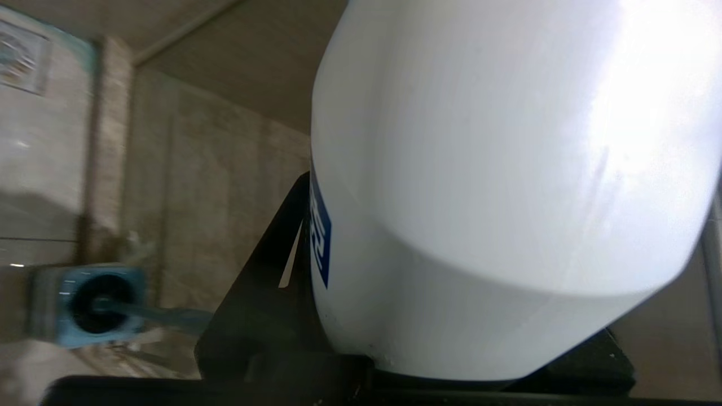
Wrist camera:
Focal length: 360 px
From the viewpoint of this photo, the spot at x=110, y=304 is 495 mm away.
The camera sees the spot at x=126, y=320 at a depth of 506 mm.
The range from the camera to the spot at x=175, y=64 is 605 mm.
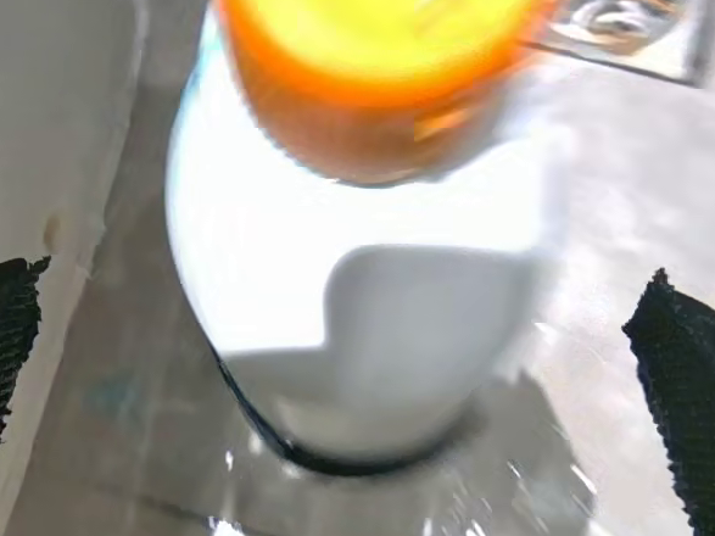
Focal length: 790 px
From the viewpoint of this photo, the spot at x=358, y=483 is 322 mm away.
The camera sees the spot at x=595, y=253 at a depth of 349 mm.
The range from the camera to the spot at x=146, y=283 is 340 mm.
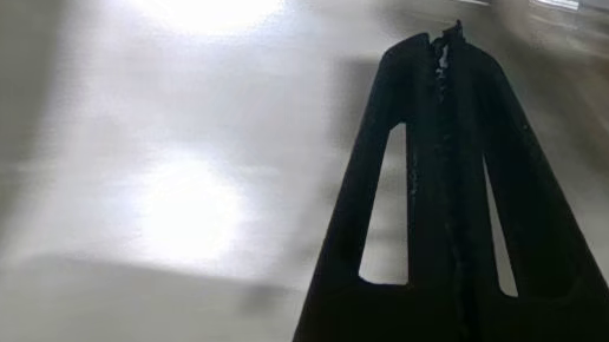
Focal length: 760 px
From the viewpoint of this photo, the spot at x=332, y=97 is 461 mm away.
The camera sees the spot at x=177, y=298 at a depth of 501 mm.
The range from the camera to the spot at x=38, y=73 is 462 mm.
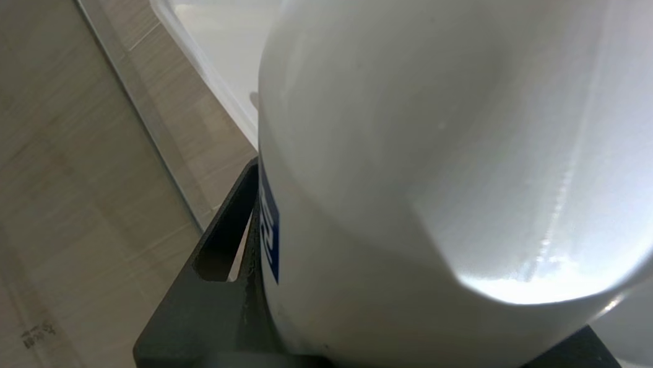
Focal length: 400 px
From the viewpoint of this photo, the spot at x=143, y=93 is 655 mm away.
The camera sees the spot at x=150, y=43 at a depth of 629 mm.
The range from the camera to the spot at x=130, y=98 is 664 mm.
